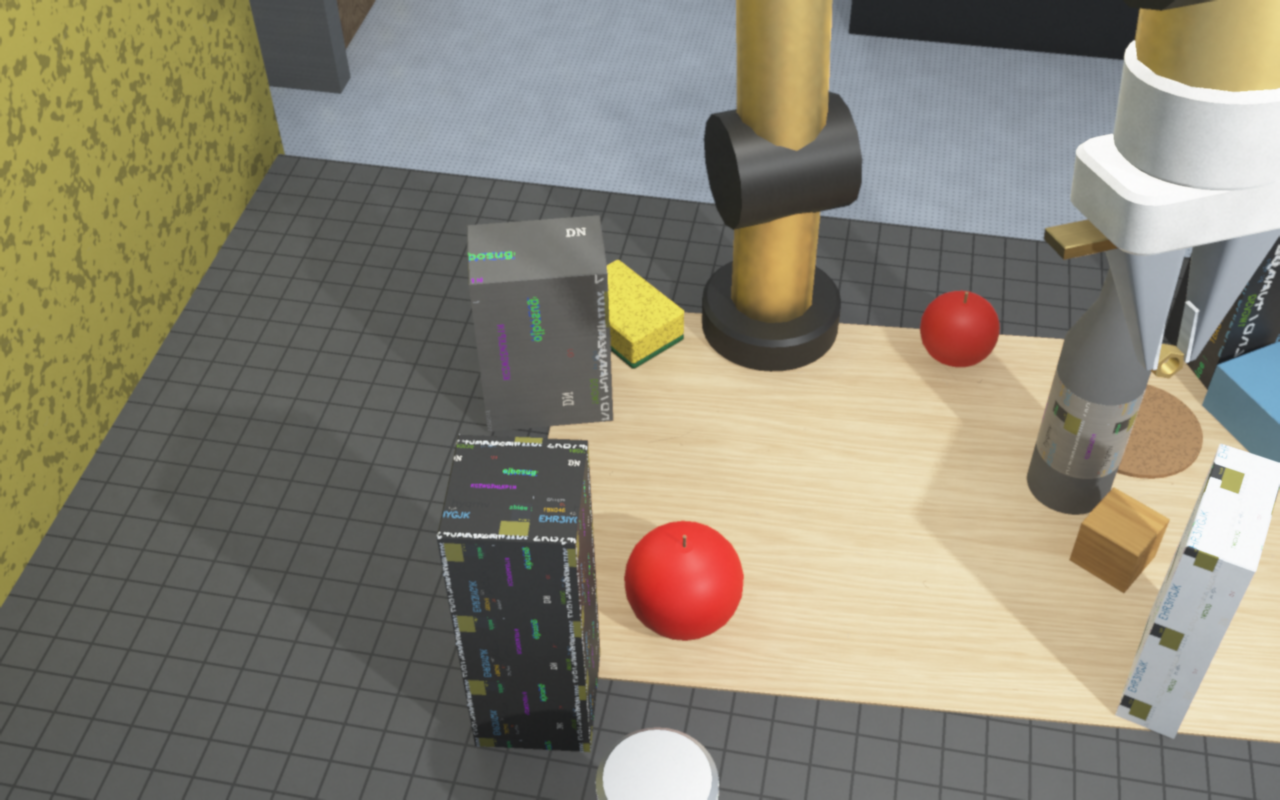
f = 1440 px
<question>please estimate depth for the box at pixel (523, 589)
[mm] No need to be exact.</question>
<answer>~793 mm.</answer>
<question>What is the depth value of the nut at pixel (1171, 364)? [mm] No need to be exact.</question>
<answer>~629 mm.</answer>
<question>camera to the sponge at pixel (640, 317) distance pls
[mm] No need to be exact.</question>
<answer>~1147 mm.</answer>
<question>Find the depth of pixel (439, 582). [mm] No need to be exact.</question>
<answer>~1013 mm.</answer>
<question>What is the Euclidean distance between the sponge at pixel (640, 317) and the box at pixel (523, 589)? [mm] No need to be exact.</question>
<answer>~398 mm.</answer>
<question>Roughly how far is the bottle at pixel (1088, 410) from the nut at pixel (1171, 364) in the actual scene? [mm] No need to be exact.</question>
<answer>~348 mm.</answer>
